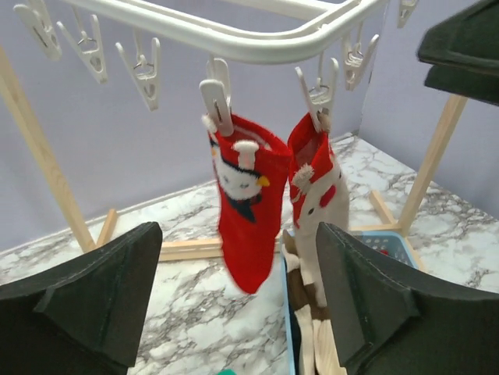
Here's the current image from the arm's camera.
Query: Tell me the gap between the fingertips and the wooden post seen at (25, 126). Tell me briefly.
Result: The wooden post seen at (25, 126) is 0.383 m away.
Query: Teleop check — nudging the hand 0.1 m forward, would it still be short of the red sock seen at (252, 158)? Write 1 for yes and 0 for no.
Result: 0
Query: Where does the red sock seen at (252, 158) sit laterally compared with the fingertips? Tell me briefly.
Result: Close to 0.007 m to the right.
